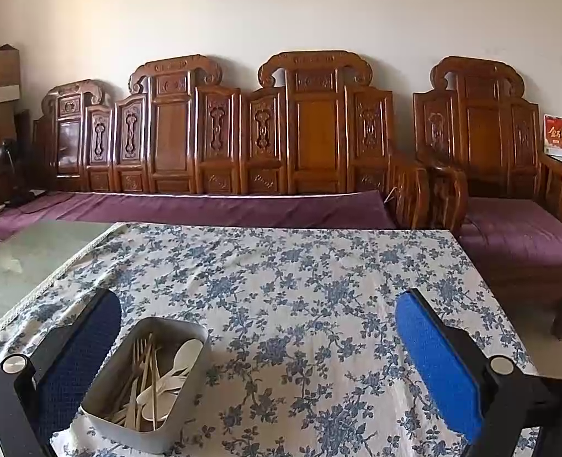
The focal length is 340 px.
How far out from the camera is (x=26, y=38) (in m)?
1.530

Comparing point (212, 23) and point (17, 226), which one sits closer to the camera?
point (17, 226)

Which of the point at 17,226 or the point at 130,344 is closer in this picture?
the point at 130,344

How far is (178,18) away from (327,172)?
1083mm

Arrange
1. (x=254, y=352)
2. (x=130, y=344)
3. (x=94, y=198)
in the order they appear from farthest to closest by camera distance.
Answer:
(x=94, y=198)
(x=254, y=352)
(x=130, y=344)

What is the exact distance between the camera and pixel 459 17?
1.234 m

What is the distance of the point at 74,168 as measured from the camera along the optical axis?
5.615 feet

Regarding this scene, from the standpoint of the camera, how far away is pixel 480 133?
135.5 centimetres

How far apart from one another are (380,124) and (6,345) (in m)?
1.535

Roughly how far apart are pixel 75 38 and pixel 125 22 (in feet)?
1.247

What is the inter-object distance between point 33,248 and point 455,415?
1076mm

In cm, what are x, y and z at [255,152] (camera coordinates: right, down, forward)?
(-11.5, -34.8, 154.0)

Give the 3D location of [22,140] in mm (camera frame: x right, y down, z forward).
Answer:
(-1689, -545, 1699)

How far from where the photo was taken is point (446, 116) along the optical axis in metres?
1.379

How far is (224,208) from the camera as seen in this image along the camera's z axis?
55.01 inches

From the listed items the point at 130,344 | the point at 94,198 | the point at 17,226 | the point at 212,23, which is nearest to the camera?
the point at 130,344

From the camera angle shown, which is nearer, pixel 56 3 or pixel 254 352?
pixel 254 352

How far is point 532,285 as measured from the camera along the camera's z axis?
0.906 meters

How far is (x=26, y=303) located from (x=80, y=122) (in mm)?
1456

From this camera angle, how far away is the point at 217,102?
1.523 meters

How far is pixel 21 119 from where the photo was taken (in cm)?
169.5

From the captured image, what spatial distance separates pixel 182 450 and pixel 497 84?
5.803 ft

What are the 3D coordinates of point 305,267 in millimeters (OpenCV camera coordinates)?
(54, 86, 745)
